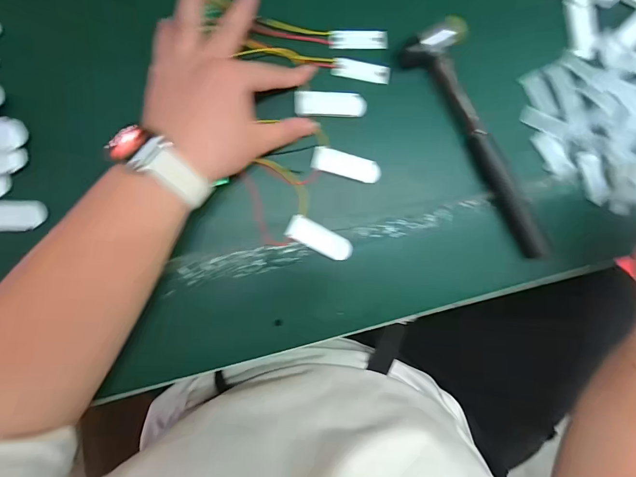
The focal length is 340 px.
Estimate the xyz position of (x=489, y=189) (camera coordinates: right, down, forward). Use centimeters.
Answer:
(16.6, -4.8, 32.9)

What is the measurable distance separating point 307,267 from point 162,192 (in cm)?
15.0

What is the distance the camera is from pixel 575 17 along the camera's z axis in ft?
1.11

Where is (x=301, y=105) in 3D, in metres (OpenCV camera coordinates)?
(-0.015, -0.119, 0.304)

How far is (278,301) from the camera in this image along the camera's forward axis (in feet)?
1.04

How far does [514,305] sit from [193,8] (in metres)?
0.45

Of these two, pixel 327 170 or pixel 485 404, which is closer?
pixel 327 170

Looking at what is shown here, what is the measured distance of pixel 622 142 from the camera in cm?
34.3

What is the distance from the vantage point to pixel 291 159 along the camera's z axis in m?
0.30

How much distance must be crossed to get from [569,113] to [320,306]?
1.028 feet

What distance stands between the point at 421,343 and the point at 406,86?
0.31 m

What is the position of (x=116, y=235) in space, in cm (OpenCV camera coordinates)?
(-13.3, -0.2, 22.4)

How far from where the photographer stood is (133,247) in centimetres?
23.5

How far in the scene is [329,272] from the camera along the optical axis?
339mm

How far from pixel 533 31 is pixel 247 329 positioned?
0.45 metres

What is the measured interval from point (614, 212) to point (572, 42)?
177mm

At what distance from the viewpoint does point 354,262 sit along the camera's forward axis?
0.34 m

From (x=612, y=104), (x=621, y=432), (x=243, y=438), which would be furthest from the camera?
(x=612, y=104)

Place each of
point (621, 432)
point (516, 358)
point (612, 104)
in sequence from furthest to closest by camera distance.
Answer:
point (516, 358)
point (612, 104)
point (621, 432)

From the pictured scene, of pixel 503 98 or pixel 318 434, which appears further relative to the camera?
pixel 503 98

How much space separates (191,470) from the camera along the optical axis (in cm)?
20.9

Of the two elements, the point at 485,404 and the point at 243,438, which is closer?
the point at 243,438

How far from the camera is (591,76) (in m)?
0.34
